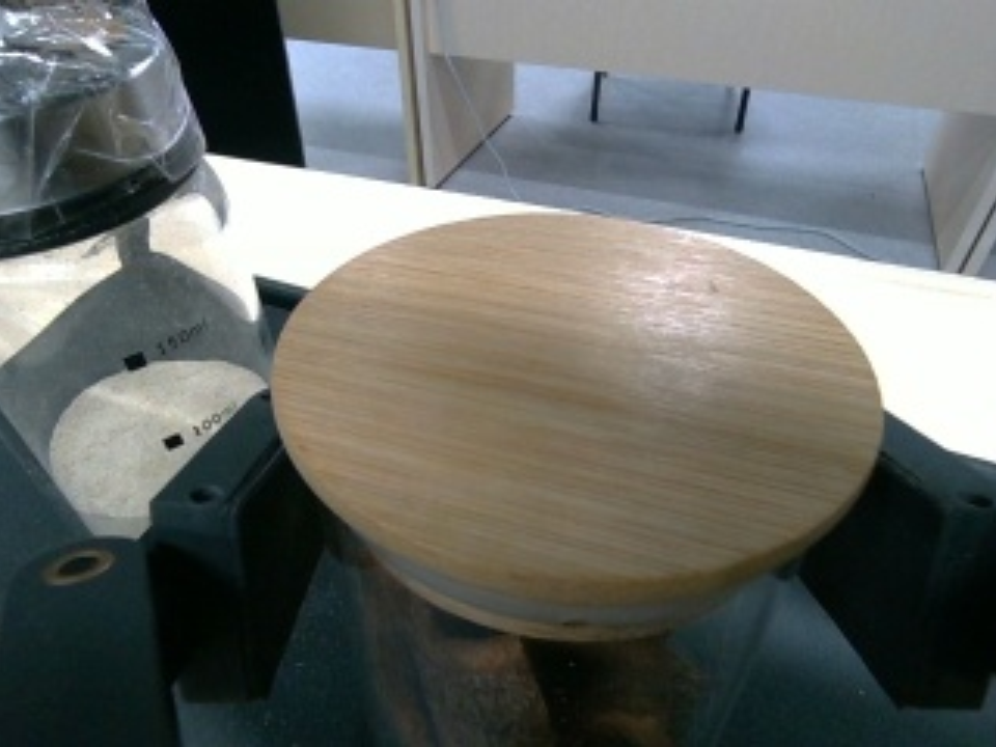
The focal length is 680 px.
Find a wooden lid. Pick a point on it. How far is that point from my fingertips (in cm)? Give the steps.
Where the fingertips would meet: at (541, 414), depth ≈ 11.2 cm
Wooden lid: at (577, 406), depth ≈ 5.9 cm
Ahead = object depth - fingertip depth = 5.9 - 11.2 = -5.3 cm
Right of the fingertips ≈ -0.1 cm
Down from the fingertips ≈ -0.4 cm
Straight-line distance = √(ahead² + right² + down²) = √((-5.3)² + (-0.1)² + (-0.4)²) = 5.3 cm
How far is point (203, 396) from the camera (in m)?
0.135
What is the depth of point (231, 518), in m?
0.062
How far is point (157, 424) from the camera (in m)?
0.131
